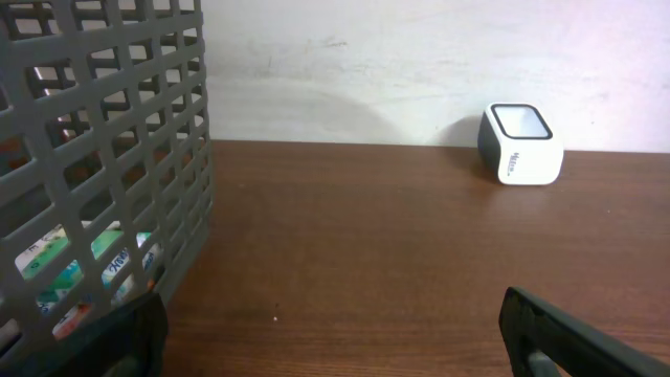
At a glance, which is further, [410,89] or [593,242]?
[410,89]

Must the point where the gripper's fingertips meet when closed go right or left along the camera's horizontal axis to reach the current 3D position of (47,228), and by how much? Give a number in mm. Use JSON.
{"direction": "left", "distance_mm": 124}

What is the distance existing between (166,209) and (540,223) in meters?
0.42

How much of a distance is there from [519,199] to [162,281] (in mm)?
446

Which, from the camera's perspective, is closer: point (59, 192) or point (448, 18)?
point (59, 192)

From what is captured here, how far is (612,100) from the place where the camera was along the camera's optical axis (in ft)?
1.85

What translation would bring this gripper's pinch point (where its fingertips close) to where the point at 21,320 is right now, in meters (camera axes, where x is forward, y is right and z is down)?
(0.043, -0.128, 0.020)

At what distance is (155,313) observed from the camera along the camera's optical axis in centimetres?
9.1

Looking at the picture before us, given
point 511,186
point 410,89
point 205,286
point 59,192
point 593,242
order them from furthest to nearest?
point 410,89 → point 511,186 → point 593,242 → point 205,286 → point 59,192

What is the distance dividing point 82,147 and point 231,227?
0.26 m

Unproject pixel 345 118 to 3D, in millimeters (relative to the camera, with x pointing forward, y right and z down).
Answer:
(612, 18, -127)

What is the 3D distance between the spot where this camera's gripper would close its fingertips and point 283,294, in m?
0.24

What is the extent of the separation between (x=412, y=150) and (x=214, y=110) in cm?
36.8

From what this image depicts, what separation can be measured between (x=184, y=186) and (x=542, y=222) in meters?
0.41

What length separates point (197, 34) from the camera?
0.866ft

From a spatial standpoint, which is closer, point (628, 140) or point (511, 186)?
point (511, 186)

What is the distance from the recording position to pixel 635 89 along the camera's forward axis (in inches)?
21.83

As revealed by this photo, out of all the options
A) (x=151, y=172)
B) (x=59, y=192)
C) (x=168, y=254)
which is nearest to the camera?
(x=59, y=192)

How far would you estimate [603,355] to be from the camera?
63mm

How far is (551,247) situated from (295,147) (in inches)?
16.36

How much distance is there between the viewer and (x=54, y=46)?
13.6cm

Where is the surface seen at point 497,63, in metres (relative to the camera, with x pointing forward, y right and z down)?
(0.548, 0.262, -0.205)

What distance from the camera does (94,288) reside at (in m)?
0.18

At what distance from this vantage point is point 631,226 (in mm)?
419

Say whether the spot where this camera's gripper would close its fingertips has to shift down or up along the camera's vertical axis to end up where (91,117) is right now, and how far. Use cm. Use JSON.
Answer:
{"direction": "up", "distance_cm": 6.9}

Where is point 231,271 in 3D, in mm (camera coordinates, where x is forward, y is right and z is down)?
(345, -106, 84)

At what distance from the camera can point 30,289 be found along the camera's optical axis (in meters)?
0.14
